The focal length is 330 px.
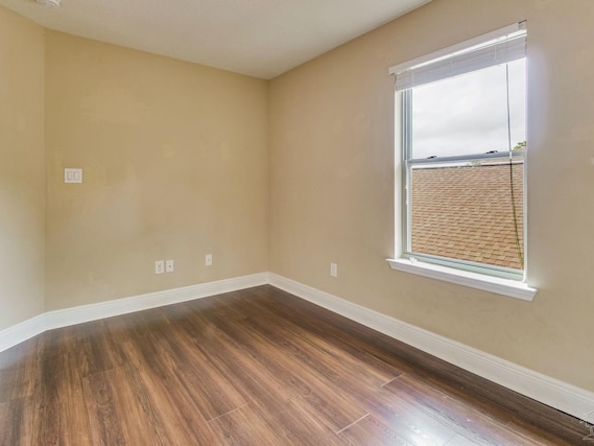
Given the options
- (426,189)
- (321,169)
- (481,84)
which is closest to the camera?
(481,84)

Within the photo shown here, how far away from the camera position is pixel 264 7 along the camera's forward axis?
92.6 inches

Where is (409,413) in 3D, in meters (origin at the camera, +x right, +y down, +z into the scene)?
(0.59, 1.00, 1.70)

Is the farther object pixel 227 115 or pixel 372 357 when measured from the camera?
pixel 227 115

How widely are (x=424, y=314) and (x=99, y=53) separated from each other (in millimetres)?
3486

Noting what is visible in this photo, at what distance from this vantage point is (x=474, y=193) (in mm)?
2140

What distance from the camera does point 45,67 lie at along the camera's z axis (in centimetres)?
271

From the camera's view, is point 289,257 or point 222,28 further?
point 289,257

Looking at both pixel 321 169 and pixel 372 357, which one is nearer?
pixel 372 357

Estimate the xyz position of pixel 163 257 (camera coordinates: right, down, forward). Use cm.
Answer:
(-136, 35, 337)

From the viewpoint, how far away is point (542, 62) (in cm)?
173

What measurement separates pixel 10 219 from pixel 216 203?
173cm

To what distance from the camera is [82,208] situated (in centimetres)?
292

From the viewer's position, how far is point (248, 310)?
3.22 metres

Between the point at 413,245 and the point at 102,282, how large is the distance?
277 cm

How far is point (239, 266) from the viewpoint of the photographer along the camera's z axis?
3910 millimetres

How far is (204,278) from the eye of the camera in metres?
3.65

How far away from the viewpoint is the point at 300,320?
9.75 ft

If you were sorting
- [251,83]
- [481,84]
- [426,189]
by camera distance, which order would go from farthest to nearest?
[251,83], [426,189], [481,84]

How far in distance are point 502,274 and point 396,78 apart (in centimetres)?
159

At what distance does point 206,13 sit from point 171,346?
2.49 m

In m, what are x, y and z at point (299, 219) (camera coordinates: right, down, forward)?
(0.03, -0.03, 3.62)

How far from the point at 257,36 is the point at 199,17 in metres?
0.50
